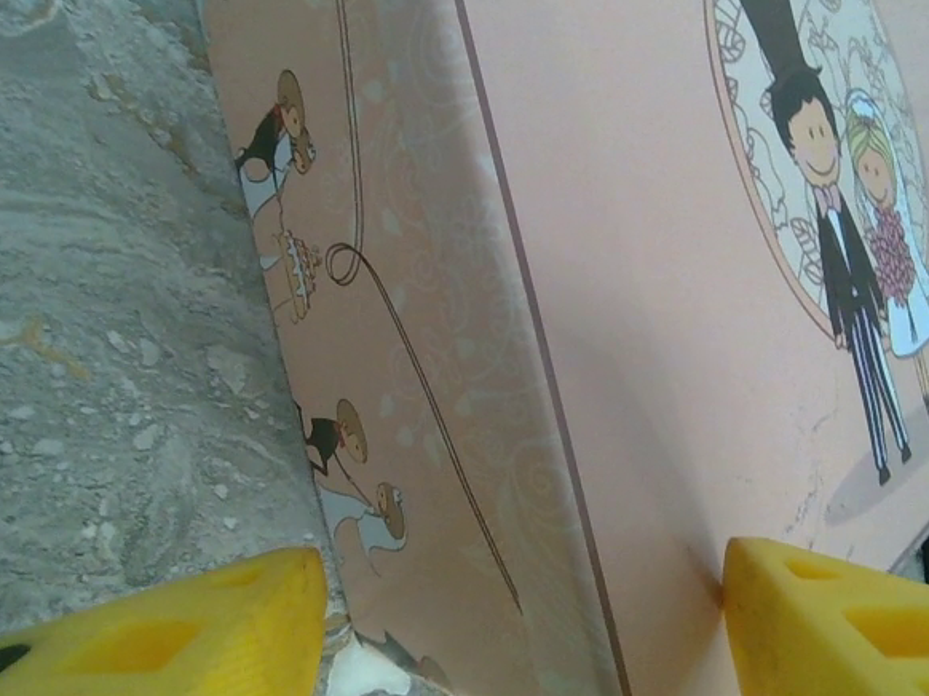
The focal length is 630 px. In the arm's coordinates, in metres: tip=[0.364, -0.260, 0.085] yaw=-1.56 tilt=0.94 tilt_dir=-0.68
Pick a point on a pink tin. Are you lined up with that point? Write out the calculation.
Pink tin: at (629, 278)
Spot straight below the gripper: (517, 578)
Error right in the image ≈ 0.002 m
Error up in the image ≈ 0.041 m
Image right, in the arm's axes = (cos(yaw), sin(yaw)) = (cos(-1.56), sin(-1.56)) = (0.011, -1.000)
Image up, in the arm's axes = (-sin(yaw), cos(yaw)) = (1.000, 0.011)
Move = error right × image right + error up × image up = 0.002 × (0.011, -1.000) + 0.041 × (1.000, 0.011) = (0.041, -0.002) m
Goal = tip + move = (0.364, -0.260) + (0.041, -0.002) = (0.405, -0.262) m
Length of the move = √(0.041² + (-0.002)²) = 0.041 m
Lined up (within 0.02 m)? 0.041 ≥ 0.02, so no
